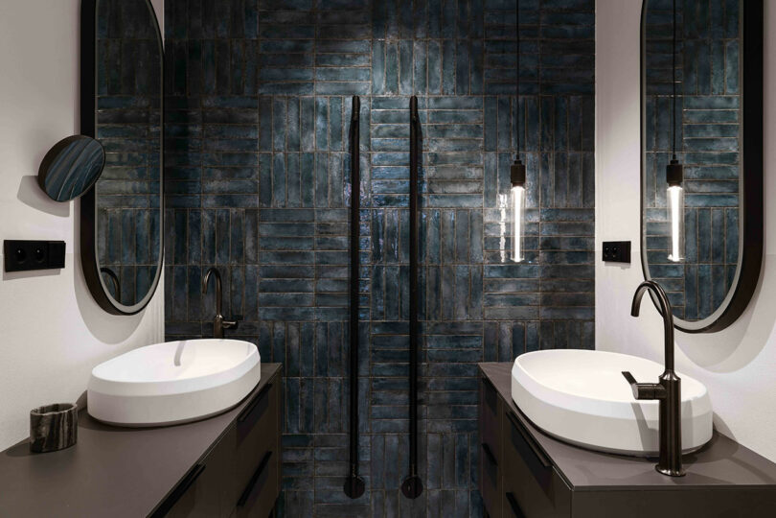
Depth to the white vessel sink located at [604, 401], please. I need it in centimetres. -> Its depth is about 102 cm.
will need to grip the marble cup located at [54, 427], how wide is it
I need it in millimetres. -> I'd say 98 mm.
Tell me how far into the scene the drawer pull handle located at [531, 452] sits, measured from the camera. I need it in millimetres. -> The camera is 1157 mm from the drawer pull handle located at [531, 452].
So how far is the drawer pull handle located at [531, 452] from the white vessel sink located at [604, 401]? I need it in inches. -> Roughly 9 in in a straight line.
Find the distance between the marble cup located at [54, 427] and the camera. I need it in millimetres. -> Around 1013 mm.
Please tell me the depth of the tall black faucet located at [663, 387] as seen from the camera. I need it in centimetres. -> Around 97 cm.
